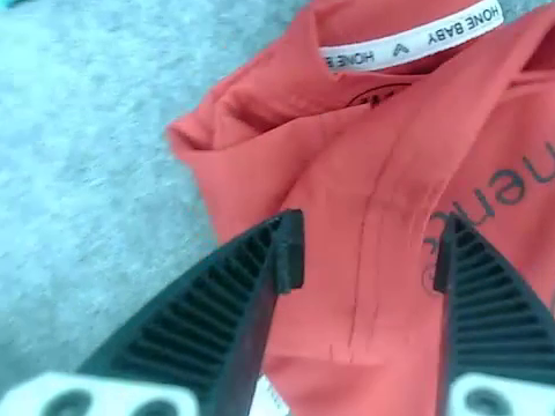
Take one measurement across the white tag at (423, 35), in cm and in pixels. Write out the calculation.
Physical size ≈ 5.7 cm
Opposite edges: (329, 66), (500, 11)
Size in the image = sqrt((500 - 329)^2 + (66 - 11)^2) = 180 px
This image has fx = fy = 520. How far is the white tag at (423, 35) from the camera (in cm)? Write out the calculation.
Depth = focal length * physical size / size in the image = 520 * 5.7 / 180 = 16.5 cm
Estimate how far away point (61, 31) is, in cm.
18.4
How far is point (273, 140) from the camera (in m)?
0.168
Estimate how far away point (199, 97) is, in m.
0.191
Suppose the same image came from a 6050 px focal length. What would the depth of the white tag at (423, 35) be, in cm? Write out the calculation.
Depth = focal length * physical size / size in the image = 6050 * 5.7 / 180 = 191.6 cm
